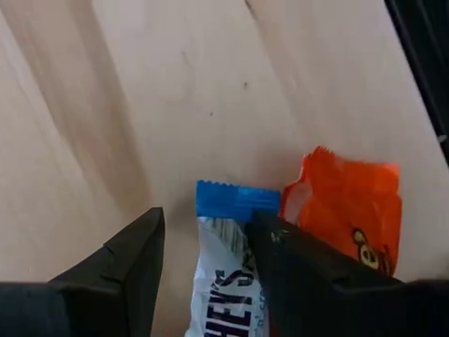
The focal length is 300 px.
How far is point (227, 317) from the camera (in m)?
0.104
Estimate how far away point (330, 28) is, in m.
0.117
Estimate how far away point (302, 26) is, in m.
0.116
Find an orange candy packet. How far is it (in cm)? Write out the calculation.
Location: (342, 201)
Opposite edges: (284, 193), (400, 222)
Apparent span = sqrt((400 - 284)^2 + (222 - 193)^2) = 120 px
True span ≈ 4.4 cm
Depth = focal length * true span / apparent span = 300 * 4.4 / 120 = 11.0 cm
